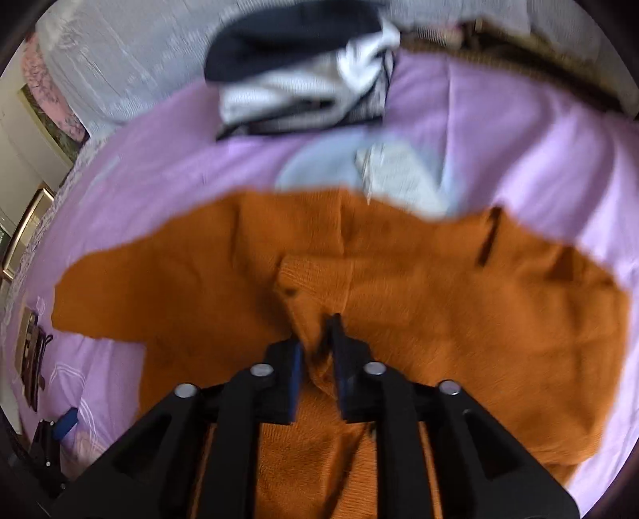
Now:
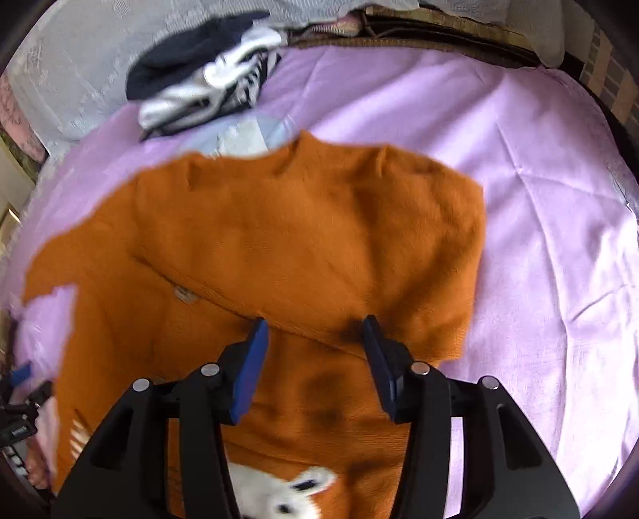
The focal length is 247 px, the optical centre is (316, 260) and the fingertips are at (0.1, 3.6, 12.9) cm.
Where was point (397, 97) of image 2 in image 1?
[552, 157]
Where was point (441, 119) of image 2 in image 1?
[588, 198]
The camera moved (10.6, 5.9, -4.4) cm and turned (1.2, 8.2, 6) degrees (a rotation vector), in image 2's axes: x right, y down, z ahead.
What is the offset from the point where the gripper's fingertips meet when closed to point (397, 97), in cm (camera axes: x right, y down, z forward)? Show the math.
In image 1: (552, 157)
Lens distortion: too large to triangulate
Estimated depth ≈ 21.4 cm
Right of the camera ≈ 8.8 cm
Down from the camera ≈ -17.8 cm
From the fingertips = (right, down, depth) - fingertips = (8.8, -17.8, 21.4) - (0.1, 3.6, 12.9) = (8.7, -21.4, 8.5) cm
Between the fingers? no
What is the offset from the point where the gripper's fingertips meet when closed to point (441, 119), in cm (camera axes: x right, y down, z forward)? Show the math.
In image 1: (588, 198)
Lens distortion: too large to triangulate
Estimated depth ≈ 19.3 cm
Right of the camera ≈ 12.6 cm
Down from the camera ≈ -14.2 cm
From the fingertips = (right, down, depth) - fingertips = (12.6, -14.2, 19.3) - (0.1, 3.6, 12.9) = (12.5, -17.8, 6.4) cm
Between the fingers? no
